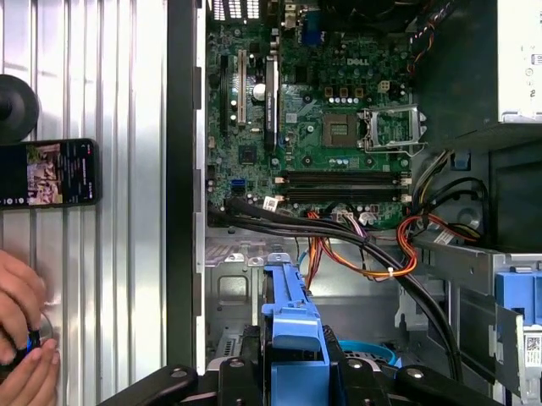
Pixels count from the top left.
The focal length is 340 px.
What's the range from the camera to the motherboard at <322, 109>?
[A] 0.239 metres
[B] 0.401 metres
B
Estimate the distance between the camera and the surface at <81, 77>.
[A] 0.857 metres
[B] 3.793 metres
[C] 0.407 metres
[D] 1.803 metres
C
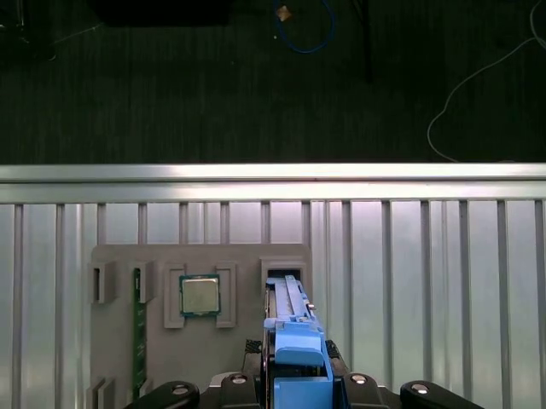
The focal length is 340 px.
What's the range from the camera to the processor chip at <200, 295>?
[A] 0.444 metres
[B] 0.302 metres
B
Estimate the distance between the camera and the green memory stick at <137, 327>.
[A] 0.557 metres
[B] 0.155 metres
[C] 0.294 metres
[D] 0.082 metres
C
